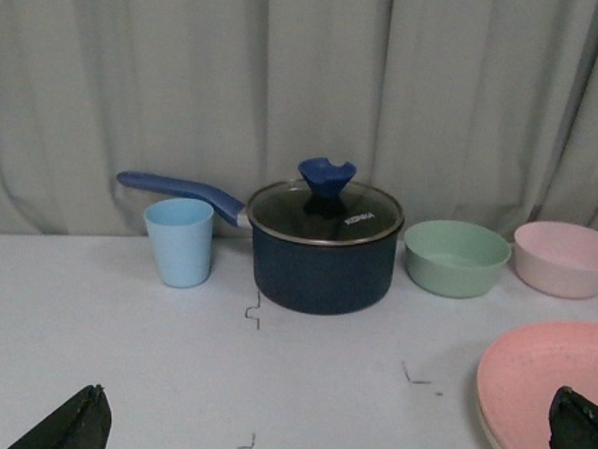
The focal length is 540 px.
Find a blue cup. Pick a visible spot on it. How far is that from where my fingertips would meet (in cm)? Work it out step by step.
Where the fingertips would meet: pixel (316, 391), depth ≈ 10.2 cm
Blue cup: pixel (177, 249), depth ≈ 58.9 cm
Ahead = object depth - fingertip depth = 58.9 - 10.2 = 48.7 cm
Right of the fingertips ≈ -10.8 cm
Down from the fingertips ≈ -5.1 cm
Total distance = √(ahead² + right² + down²) = √(48.7² + (-10.8)² + (-5.1)²) = 50.1 cm
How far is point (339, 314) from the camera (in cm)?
58.1
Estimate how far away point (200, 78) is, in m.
0.585
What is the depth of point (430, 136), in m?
0.617
